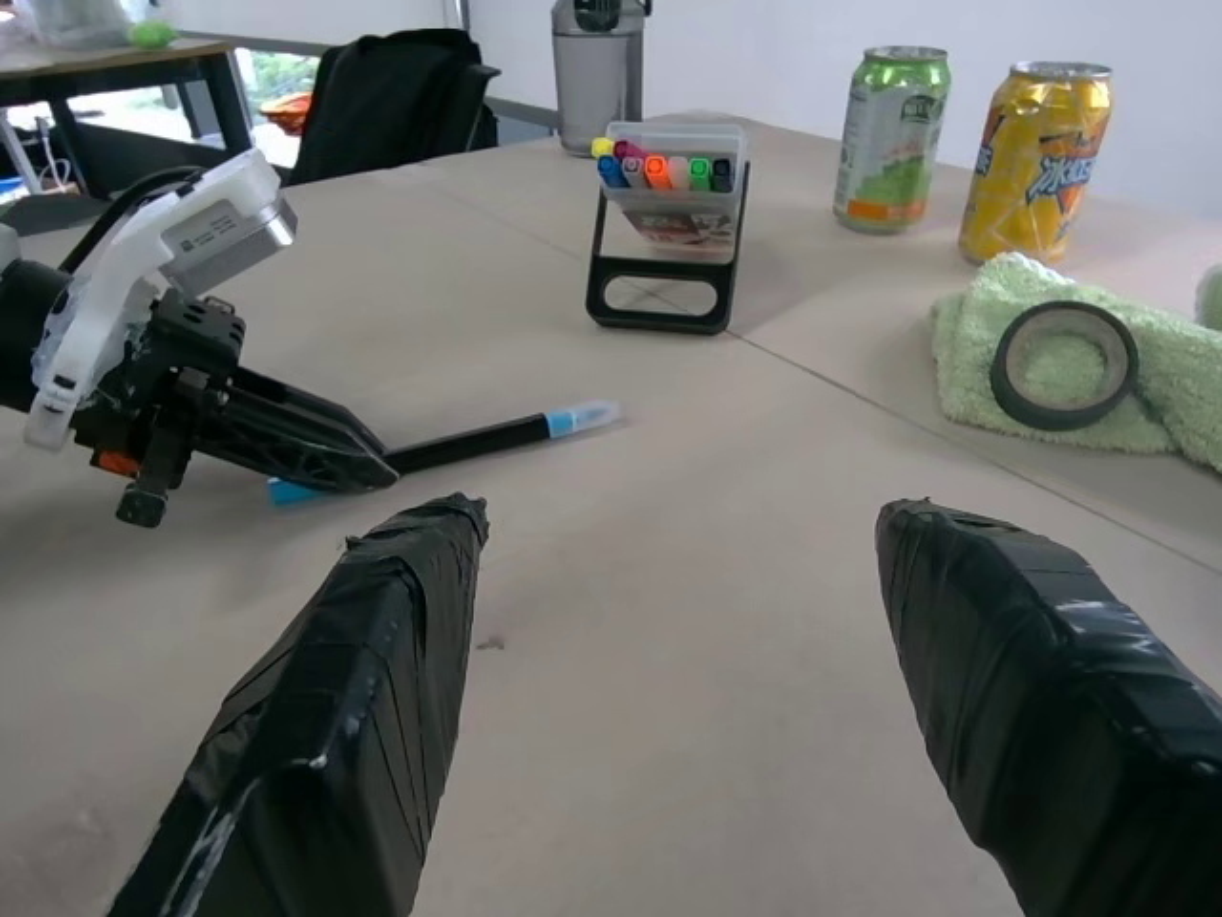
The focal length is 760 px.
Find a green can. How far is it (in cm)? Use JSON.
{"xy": [902, 85], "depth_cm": 45.7}
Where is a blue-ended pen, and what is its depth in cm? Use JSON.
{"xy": [592, 415], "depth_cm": 32.3}
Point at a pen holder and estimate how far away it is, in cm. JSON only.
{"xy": [694, 228], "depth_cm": 41.0}
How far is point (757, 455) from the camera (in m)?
0.303
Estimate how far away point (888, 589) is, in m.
0.100
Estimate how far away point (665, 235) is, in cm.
43.6
